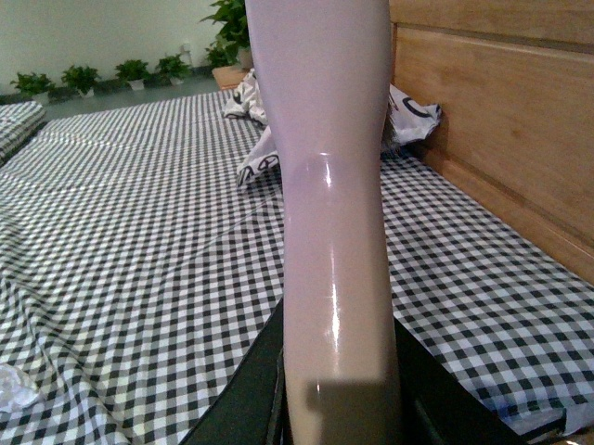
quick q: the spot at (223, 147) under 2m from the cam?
Yes.

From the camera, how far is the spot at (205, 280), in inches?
Approximately 21.2in.

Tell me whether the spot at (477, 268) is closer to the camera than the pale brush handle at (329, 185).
No.

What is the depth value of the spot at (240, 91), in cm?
Approximately 119.8cm.

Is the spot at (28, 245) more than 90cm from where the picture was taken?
No.

